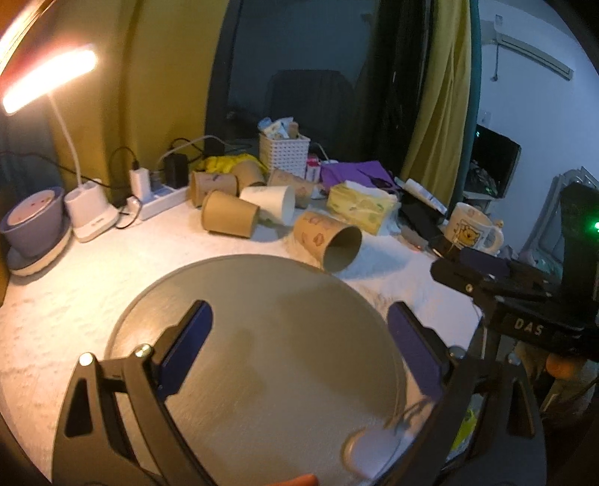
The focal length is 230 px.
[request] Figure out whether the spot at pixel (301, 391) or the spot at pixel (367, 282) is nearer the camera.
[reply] spot at pixel (301, 391)
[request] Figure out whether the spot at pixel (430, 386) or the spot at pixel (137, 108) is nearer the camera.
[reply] spot at pixel (430, 386)
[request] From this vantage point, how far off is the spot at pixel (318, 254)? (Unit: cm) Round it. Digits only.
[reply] 31
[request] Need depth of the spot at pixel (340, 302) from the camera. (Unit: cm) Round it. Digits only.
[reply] 28
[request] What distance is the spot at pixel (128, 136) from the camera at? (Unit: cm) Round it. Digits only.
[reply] 31
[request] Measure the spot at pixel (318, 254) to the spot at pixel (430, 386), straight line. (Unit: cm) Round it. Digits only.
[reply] 25
